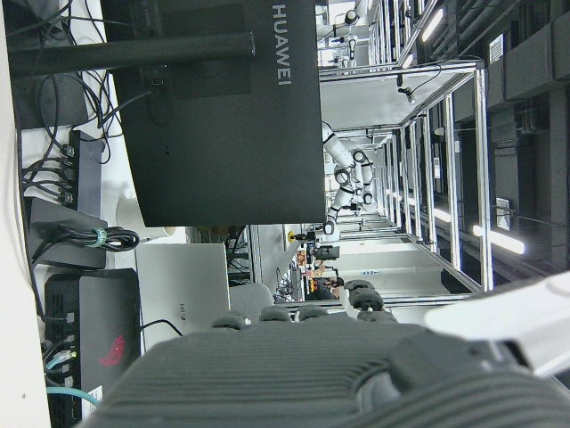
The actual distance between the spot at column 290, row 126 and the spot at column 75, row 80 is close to 0.387 metres.
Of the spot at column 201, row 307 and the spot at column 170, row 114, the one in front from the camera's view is the spot at column 170, row 114.
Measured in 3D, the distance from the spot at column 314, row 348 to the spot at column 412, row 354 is 0.026 metres.
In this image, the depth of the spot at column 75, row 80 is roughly 0.714 metres.
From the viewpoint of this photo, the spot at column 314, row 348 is 0.100 metres away.
